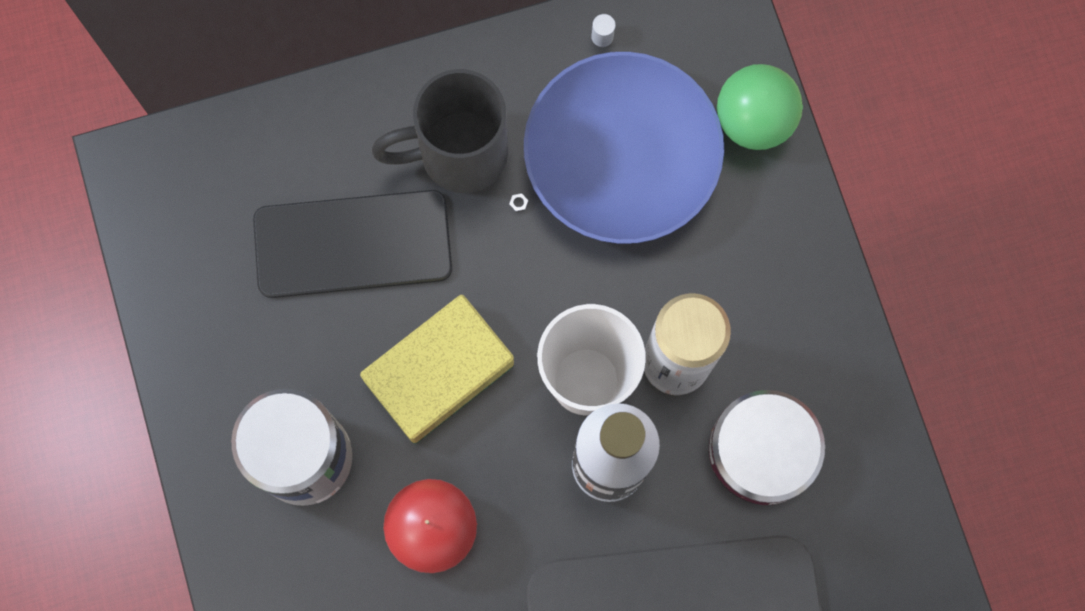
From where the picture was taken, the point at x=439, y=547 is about 113.7 cm away.
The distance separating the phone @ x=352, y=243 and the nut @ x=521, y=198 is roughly 13.9 cm.
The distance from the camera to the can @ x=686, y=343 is 109.3 cm.
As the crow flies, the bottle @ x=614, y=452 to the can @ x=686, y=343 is 10.9 cm.
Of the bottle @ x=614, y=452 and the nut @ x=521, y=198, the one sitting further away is the nut.
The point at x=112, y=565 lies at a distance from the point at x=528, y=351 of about 80.6 cm.
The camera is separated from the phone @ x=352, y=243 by 123.6 cm.
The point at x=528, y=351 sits 122.7 cm from the camera.
